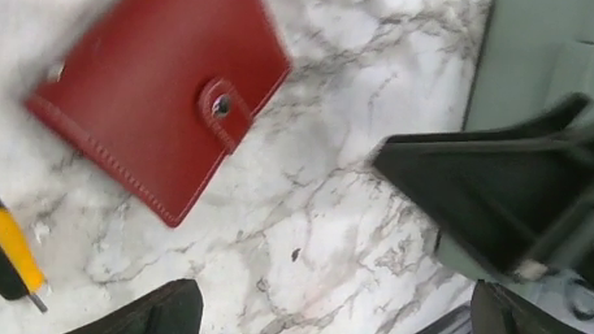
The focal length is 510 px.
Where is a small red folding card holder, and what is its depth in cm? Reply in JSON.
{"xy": [159, 92], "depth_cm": 19.8}
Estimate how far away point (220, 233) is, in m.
0.28
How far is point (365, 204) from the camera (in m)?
0.41
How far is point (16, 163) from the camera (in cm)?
18.2
